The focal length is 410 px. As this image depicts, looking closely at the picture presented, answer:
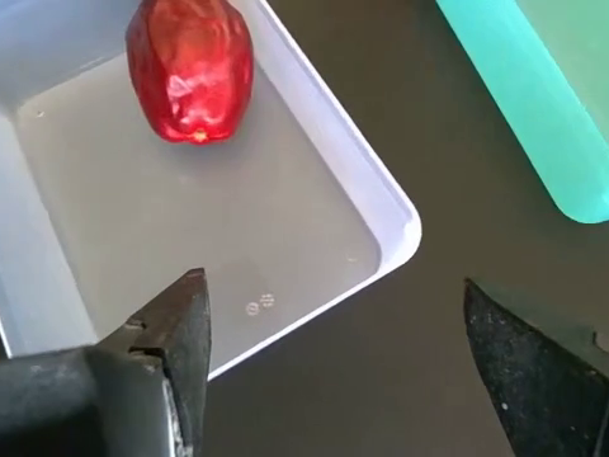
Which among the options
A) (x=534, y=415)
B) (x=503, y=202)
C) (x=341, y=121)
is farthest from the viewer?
(x=503, y=202)

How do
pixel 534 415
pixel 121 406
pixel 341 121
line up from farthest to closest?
pixel 341 121
pixel 534 415
pixel 121 406

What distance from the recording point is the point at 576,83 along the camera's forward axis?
0.946 feet

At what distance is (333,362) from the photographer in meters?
0.240

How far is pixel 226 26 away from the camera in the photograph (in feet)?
0.764

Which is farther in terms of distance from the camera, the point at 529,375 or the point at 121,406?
the point at 529,375

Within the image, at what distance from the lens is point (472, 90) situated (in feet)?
0.967

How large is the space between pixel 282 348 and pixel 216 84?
6.16 inches

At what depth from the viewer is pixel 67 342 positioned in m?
0.235

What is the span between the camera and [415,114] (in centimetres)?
29.4

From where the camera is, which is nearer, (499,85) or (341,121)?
(341,121)

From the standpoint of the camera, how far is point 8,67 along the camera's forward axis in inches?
11.14

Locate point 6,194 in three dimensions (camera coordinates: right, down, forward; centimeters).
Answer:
(-17.8, -2.0, 25.4)

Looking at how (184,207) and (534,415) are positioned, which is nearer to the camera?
(534,415)

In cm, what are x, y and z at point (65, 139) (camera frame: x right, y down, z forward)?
(-16.8, -6.3, 29.8)

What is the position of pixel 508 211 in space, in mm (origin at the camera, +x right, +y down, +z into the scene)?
(135, -11, 266)

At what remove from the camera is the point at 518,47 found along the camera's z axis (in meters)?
0.236

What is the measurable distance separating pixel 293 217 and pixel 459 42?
0.188 meters

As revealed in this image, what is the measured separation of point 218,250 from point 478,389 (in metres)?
0.176

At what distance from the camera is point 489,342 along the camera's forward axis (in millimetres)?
87

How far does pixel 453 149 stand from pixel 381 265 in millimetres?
100

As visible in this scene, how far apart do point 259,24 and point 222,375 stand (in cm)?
21.6
